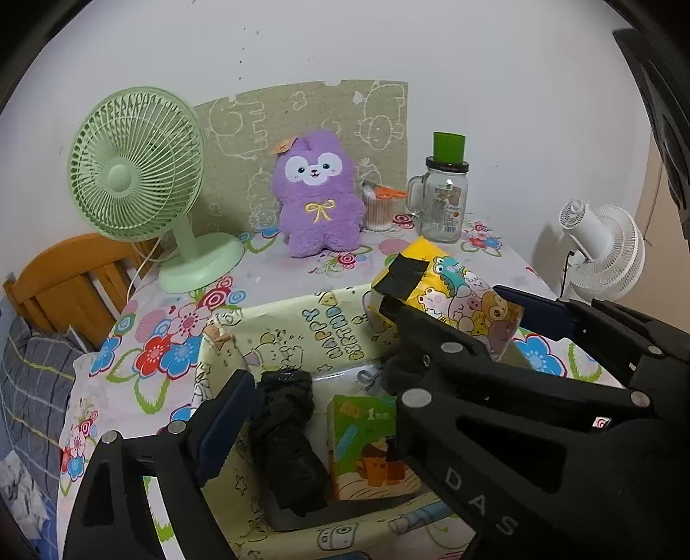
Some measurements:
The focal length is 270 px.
Prompt: What's the depth of the rolled black sock seen at (x=285, y=435) in this frame (millimetres)? Roughly is fine.
Response: It's about 143 mm away.

Prompt: Range to the green lid seen at (x=449, y=148) (millimetres)? Roughly is fine.
Response: I'd say 334 mm.

Prompt: camera to the green tissue pack seen at (x=367, y=440) distance pls
(Unit: millimetres) Roughly is fine.
Response: 147 mm from the camera.

Prompt: Can you tell how far the pale green fabric box seen at (x=328, y=319) is from the camera (millimetres)? Roughly is fine.
Response: It's 192 mm away.

Prompt: Which is further off, pixel (x=215, y=223) or the purple plush seen at (x=317, y=194)?
Response: The farther one is pixel (x=215, y=223).

